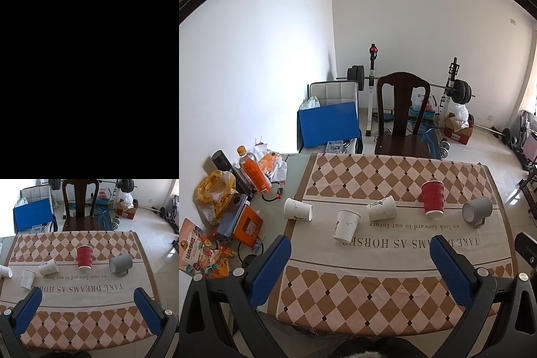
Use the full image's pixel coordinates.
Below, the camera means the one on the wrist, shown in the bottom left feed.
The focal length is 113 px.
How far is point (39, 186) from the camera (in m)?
1.106
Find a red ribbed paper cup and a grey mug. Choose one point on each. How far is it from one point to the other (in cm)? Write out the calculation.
Red ribbed paper cup: at (85, 257), depth ≈ 55.9 cm
Grey mug: at (120, 263), depth ≈ 54.0 cm
Gap across the image ≈ 18.1 cm
Depth gap = 55.9 − 54.0 = 1.9 cm
Straight-line distance = √(gap across the image² + depth gap²) = √(18.1² + 1.9²) = 18.2 cm
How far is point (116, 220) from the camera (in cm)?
192.2
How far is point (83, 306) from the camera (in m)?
0.484
